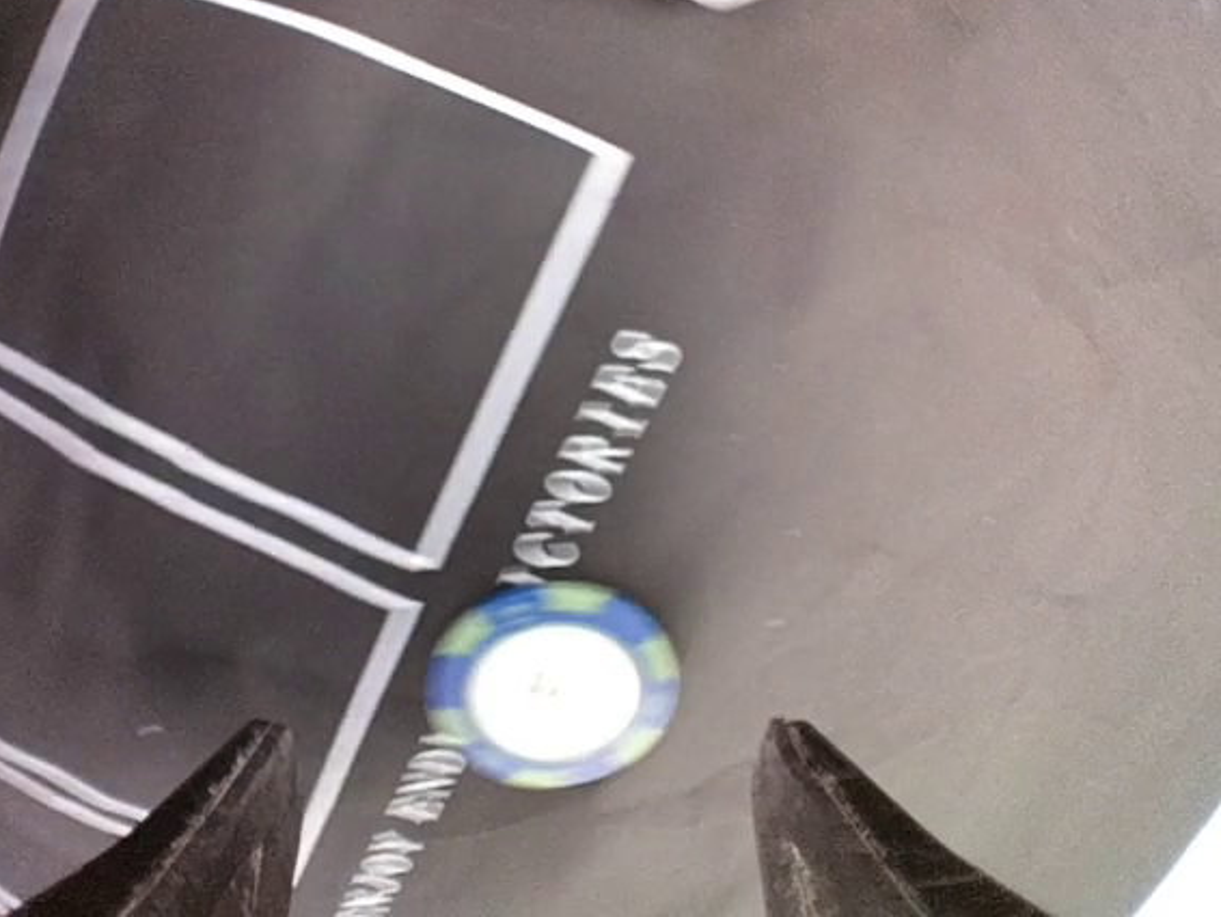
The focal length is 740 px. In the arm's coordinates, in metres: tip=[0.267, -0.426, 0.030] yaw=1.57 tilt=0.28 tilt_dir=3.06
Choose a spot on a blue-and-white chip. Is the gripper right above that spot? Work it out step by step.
Blue-and-white chip: at (553, 680)
Where the gripper would land: (523, 679)
Offset right in the picture ≈ 0.005 m
Offset up in the picture ≈ -0.001 m
Picture right, in the arm's axes = (cos(yaw), sin(yaw)) = (cos(1.57), sin(1.57)) = (0.001, 1.000)
Picture up, in the arm's axes = (-sin(yaw), cos(yaw)) = (-1.000, 0.001)
Move = offset right × picture right + offset up × picture up = 0.005 × (0.001, 1.000) + (-0.001) × (-1.000, 0.001) = (0.001, 0.005) m
Goal = tip + move = (0.267, -0.426) + (0.001, 0.005) = (0.268, -0.421) m
Length of the move = √(0.001² + 0.005²) = 0.005 m
Lined up (within 0.02 m)? 0.005 < 0.02, so yes
